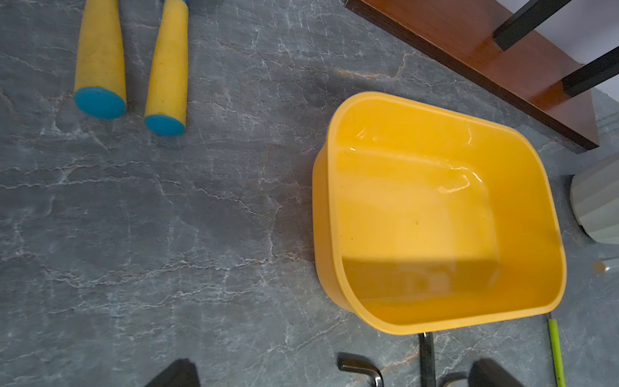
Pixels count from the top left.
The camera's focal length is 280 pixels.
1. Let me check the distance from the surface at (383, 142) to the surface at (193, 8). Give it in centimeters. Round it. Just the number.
20
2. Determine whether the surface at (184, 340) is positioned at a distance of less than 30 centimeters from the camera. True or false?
True
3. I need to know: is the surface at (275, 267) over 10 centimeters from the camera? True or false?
True
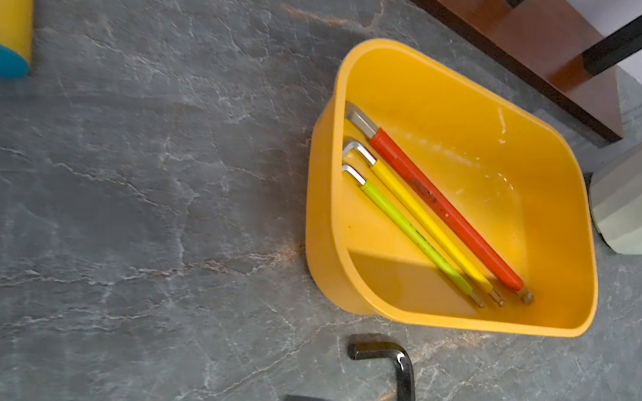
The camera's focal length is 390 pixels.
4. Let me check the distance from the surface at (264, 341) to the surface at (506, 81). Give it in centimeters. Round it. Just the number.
36
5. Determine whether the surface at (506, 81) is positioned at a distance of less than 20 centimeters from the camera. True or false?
False
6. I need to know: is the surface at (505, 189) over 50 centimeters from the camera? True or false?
False
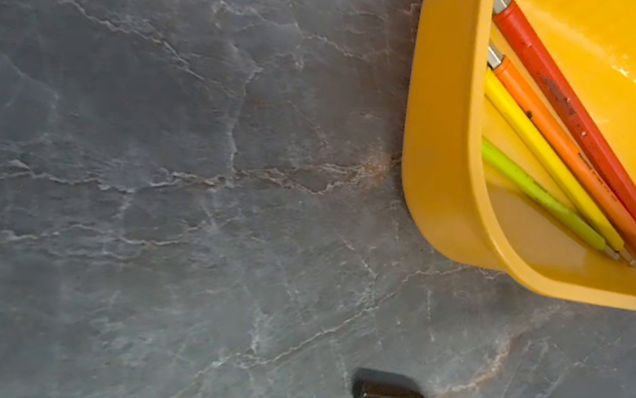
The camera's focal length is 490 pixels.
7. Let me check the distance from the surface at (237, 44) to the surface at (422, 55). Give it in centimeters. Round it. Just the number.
8
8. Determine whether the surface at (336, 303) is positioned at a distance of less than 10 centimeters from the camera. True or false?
False
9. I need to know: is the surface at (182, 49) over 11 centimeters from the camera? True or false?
True
